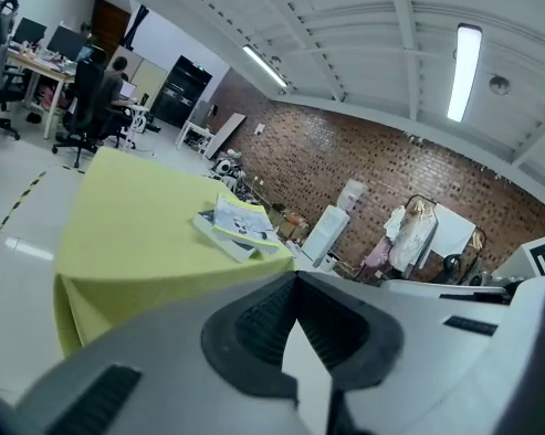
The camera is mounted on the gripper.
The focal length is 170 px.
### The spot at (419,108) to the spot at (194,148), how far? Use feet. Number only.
19.2

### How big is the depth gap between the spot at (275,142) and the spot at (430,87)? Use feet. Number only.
8.1

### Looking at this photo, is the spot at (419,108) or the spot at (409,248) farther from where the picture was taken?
spot at (419,108)

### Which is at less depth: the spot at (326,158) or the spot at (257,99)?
spot at (326,158)

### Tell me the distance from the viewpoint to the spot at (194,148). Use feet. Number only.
16.0

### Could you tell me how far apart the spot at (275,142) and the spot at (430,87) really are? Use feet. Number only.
10.5

